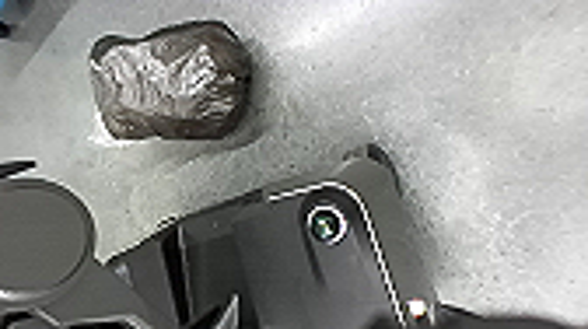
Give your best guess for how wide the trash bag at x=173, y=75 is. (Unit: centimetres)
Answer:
That'd be about 23.1 centimetres.
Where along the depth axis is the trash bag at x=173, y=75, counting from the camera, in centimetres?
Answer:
It's roughly 64.7 centimetres from the lens.
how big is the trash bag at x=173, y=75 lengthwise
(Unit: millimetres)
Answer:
Maybe 331 millimetres.
